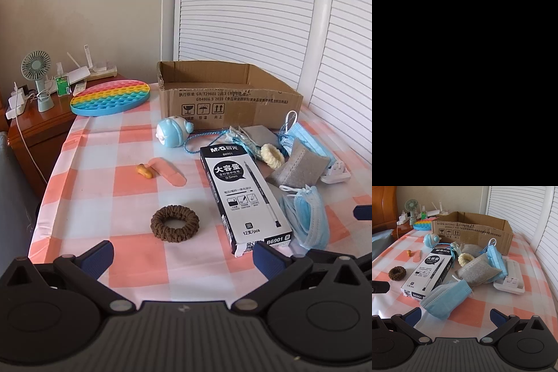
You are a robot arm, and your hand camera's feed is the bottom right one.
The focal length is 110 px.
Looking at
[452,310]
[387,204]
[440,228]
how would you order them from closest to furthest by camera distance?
[452,310]
[440,228]
[387,204]

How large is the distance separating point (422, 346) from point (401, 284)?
196 mm

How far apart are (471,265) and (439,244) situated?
0.579 ft

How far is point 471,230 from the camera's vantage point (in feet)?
0.94

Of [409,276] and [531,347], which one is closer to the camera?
[531,347]

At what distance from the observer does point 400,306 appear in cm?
16.7

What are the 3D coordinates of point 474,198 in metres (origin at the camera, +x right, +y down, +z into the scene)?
(0.111, -0.814, 0.848)

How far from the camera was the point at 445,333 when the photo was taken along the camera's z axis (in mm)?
142

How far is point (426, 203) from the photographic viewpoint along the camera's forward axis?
0.79 meters

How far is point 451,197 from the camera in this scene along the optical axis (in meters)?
0.81

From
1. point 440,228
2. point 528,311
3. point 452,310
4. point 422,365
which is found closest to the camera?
point 422,365

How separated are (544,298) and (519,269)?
0.324 feet

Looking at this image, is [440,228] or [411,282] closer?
[411,282]

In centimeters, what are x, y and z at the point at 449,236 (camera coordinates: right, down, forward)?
(-4.7, -13.6, 31.6)

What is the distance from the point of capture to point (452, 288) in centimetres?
15.9

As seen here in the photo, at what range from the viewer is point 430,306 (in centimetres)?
14.0

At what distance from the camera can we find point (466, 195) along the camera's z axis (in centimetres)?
82.2

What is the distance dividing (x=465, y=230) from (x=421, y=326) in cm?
27.0

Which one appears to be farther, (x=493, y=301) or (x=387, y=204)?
(x=387, y=204)

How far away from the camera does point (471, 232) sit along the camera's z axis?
291 millimetres

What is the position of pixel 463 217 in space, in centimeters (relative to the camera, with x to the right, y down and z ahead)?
(-0.2, -31.5, 47.9)

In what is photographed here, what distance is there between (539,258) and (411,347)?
1.710 ft

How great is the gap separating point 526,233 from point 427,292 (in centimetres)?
58.7
